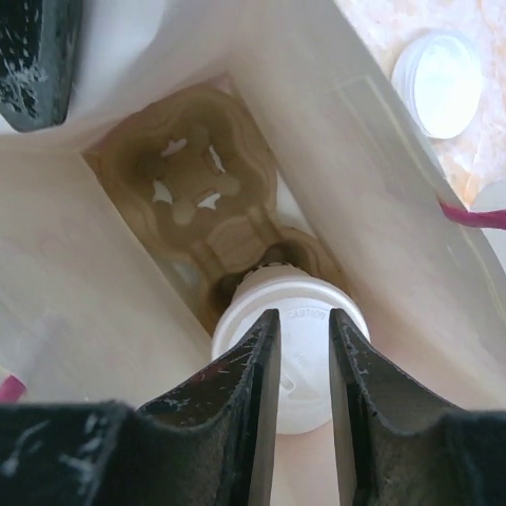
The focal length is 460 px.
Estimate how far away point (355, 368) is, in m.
0.096
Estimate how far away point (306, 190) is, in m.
0.346
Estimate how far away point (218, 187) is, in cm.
36.4
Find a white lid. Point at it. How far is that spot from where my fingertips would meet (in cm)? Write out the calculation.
Where the fingertips would meet: at (305, 319), depth ≈ 14.9 cm
White lid: at (436, 74), depth ≈ 41.4 cm
Forward = object depth − fingertip depth = 41.4 − 14.9 = 26.5 cm
Right of the fingertips ≈ 11.3 cm
Down from the fingertips ≈ -18.6 cm
Distance = √(forward² + right² + down²) = √(26.5² + 11.3² + (-18.6)²) = 34.3 cm
